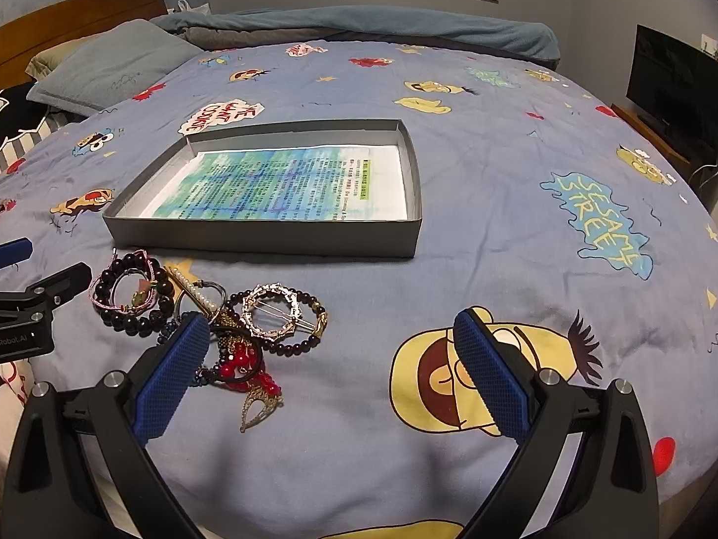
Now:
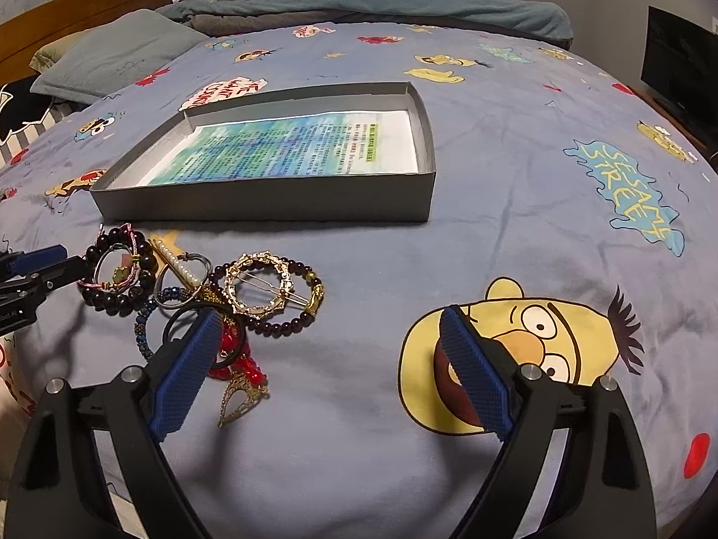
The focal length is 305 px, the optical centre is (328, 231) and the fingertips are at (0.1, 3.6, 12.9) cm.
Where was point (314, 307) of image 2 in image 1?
[320, 331]
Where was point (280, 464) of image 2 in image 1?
[293, 459]
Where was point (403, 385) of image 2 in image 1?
[393, 393]
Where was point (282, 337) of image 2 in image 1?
[293, 356]
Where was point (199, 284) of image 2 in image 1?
[216, 310]
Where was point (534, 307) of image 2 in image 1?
[502, 330]
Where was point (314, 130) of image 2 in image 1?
[311, 164]
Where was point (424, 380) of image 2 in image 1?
[410, 389]
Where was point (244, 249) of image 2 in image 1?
[256, 280]
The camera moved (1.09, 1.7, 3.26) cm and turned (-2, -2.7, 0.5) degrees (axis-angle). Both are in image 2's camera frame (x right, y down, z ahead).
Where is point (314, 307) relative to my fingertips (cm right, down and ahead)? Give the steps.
Match in image 1: (320, 331)
Lens distortion: small
Without the rotation = (320, 331) rotated by (2, 2.7, -0.5) degrees = (335, 319)
Shift in x = 335 − 314 = 21 px
Pixels from centre = 335 − 328 = 7 px
Depth = (focal length × move right − pixels from centre × move ahead) / shift = (305 × 1.09 − 7 × 3.26) / 21 = (332.45 − 22.82) / 21 = 309.63 / 21 = 14.7 cm
Right of the camera = (x − centre x) × depth / focal length = (314 − 328) × 14.7 / 305 = -0.7 cm
Down from the camera = (y − centre y) × depth / focal length = (307 − 231) × 14.7 / 305 = 3.7 cm
Offset = (right, down, depth) − fingertips = (-0.7, 3.7, 14.7) − (0.1, 3.6, 12.9) = (-0.8, 0.1, 1.8) cm
If I closed now, would that point be between the fingertips? no
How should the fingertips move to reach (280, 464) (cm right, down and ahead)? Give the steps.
Match in image 1: (293, 459)
Lens distortion: too large to triangulate
Estimated depth ≈ 10.9 cm
Right of the camera ≈ -2.2 cm
Down from the camera ≈ 10.8 cm
Offset = (right, down, depth) − fingertips = (-2.2, 10.8, 10.9) − (0.1, 3.6, 12.9) = (-2.3, 7.2, -2.0) cm
If I closed now, would that point be between the fingertips? no
